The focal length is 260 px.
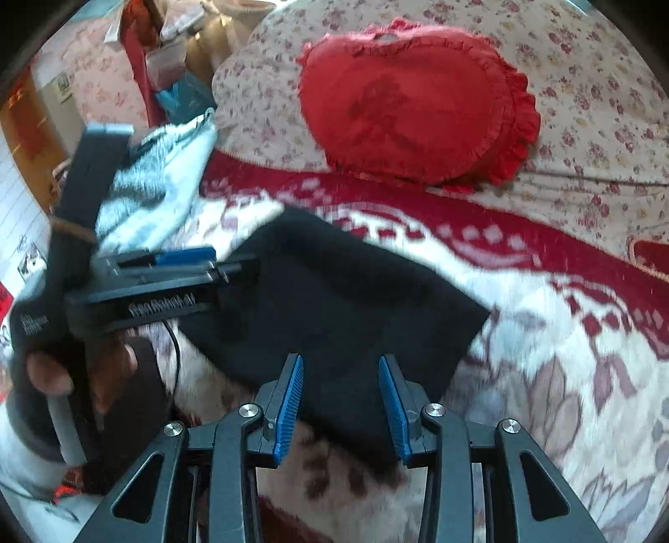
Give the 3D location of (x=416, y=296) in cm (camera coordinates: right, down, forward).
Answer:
(5.1, 0.1, 15.8)

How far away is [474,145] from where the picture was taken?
0.288 metres

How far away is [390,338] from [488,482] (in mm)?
107

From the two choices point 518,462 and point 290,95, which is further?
point 290,95

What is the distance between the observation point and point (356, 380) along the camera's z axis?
0.485 ft

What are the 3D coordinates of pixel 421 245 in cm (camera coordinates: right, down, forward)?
(8.7, -5.0, 25.2)

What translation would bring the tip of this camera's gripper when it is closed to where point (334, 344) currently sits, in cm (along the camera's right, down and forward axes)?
(-0.2, -0.5, 3.4)

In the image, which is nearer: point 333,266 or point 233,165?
point 333,266

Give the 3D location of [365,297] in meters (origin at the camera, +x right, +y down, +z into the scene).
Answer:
(0.019, 0.002, 0.171)

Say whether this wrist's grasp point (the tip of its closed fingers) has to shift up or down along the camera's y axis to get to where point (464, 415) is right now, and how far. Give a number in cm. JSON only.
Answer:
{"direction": "down", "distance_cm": 4.7}

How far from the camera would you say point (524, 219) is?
250mm

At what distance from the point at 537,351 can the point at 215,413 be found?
287 mm

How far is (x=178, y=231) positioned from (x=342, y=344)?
442 millimetres

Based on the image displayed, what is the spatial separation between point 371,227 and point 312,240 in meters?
0.113

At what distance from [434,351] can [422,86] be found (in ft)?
1.160

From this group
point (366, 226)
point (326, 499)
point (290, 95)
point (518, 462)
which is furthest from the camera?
point (290, 95)

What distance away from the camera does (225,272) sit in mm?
157

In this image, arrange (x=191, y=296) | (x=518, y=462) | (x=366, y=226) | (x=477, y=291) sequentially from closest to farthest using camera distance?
(x=518, y=462) < (x=191, y=296) < (x=477, y=291) < (x=366, y=226)

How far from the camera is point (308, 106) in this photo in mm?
383

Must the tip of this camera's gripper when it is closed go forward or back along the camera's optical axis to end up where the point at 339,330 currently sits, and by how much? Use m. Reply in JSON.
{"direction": "forward", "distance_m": 0.037}

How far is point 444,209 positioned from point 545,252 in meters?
0.136

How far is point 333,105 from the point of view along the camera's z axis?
1.149 ft

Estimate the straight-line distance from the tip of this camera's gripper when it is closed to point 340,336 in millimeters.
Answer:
37

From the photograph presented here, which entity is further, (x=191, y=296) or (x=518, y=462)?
(x=191, y=296)

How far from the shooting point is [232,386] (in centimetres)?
21.2

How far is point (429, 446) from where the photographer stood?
65 mm

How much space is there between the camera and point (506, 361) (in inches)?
6.23
